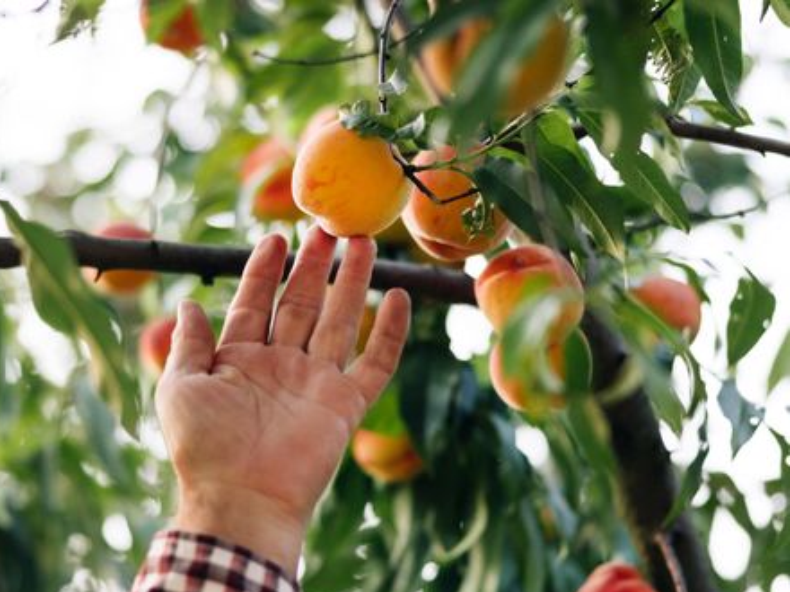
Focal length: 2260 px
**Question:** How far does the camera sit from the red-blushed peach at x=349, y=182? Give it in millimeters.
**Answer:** 1308 mm

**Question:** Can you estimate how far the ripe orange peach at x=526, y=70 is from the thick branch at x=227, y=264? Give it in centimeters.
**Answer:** 42.4 cm

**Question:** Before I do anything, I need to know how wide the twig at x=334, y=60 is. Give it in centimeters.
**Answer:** 0.3 cm

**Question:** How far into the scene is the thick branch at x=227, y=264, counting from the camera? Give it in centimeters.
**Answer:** 147.2 cm

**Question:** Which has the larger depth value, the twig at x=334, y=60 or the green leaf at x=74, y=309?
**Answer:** the twig

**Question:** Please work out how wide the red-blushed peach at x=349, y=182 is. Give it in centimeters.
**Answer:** 6.8 cm

